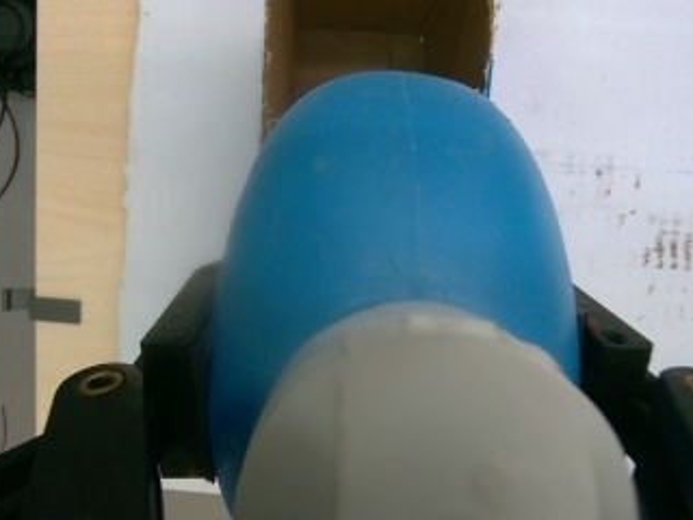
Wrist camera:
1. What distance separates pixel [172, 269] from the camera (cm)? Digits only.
38.1
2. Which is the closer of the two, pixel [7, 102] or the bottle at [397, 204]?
bottle at [397, 204]
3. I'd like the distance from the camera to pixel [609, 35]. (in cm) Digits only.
36.7
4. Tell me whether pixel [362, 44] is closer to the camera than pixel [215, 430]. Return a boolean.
false
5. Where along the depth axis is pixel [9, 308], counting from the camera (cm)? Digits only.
41.9
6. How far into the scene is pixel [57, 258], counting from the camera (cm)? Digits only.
39.3
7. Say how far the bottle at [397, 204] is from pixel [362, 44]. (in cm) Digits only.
31.7
